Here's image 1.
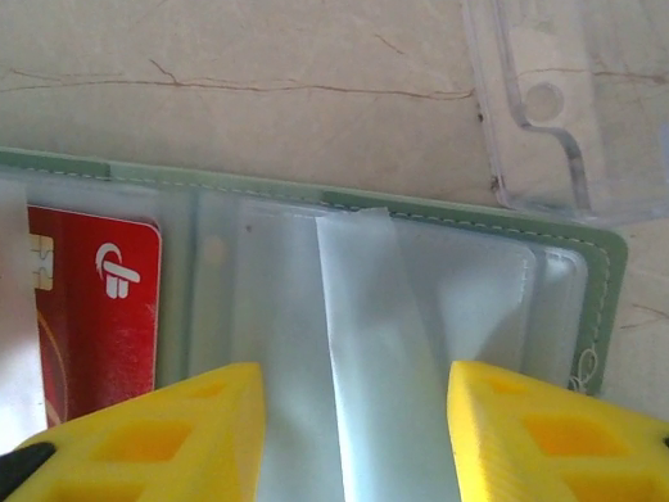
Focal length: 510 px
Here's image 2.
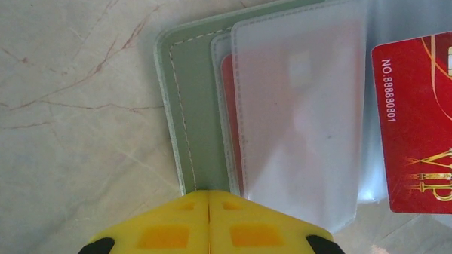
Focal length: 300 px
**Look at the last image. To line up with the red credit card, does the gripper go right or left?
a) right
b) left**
a)

